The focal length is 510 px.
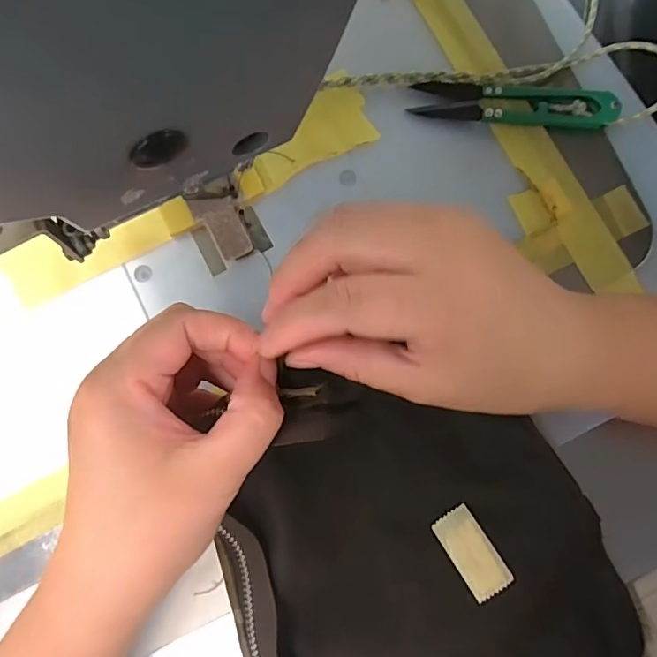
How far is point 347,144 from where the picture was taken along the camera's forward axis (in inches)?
10.64

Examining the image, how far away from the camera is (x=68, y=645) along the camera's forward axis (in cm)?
16.9

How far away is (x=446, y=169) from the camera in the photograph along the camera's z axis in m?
0.268

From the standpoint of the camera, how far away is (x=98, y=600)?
0.559ft

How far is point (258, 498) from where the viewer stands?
0.213 metres

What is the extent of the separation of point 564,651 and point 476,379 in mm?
133

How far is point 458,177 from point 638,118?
9.5cm

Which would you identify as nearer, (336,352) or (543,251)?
(336,352)

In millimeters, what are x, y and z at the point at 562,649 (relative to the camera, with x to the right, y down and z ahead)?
(99, 136, 216)

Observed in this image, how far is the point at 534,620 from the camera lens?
218 mm

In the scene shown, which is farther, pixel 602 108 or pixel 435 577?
pixel 602 108

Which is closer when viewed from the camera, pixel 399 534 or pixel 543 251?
pixel 399 534

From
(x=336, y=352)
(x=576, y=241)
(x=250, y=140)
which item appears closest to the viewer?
(x=250, y=140)

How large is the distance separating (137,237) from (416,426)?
16.8 cm

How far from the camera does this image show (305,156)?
26.9cm

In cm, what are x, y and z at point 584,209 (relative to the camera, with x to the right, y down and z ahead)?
(13.1, -6.1, 26.0)

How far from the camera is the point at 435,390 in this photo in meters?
0.190

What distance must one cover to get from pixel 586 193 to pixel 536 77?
0.223ft

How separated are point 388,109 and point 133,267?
15.9cm

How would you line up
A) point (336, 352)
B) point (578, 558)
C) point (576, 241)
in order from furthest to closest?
point (576, 241) → point (578, 558) → point (336, 352)

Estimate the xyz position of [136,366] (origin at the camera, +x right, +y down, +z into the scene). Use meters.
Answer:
(-0.068, 0.014, 0.179)

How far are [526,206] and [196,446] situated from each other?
20.1cm

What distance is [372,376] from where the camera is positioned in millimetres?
196
